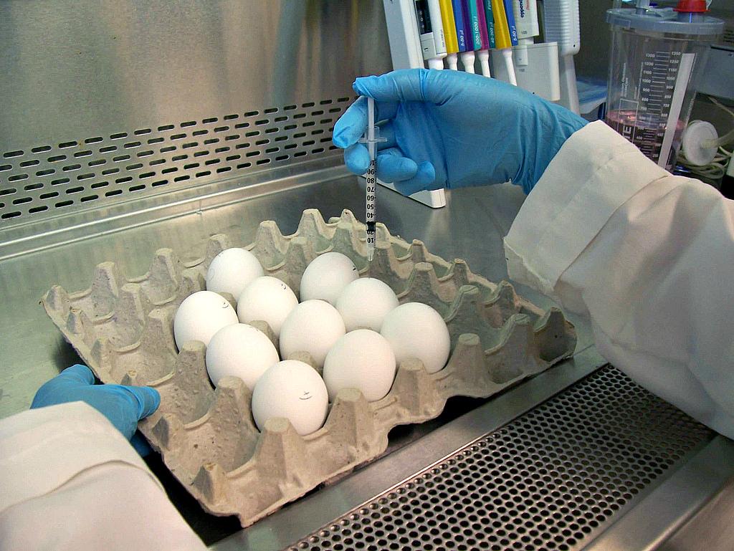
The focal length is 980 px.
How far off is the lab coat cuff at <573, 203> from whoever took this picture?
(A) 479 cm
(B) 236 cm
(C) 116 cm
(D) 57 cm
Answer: D
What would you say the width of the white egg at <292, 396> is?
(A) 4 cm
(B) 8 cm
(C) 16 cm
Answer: A
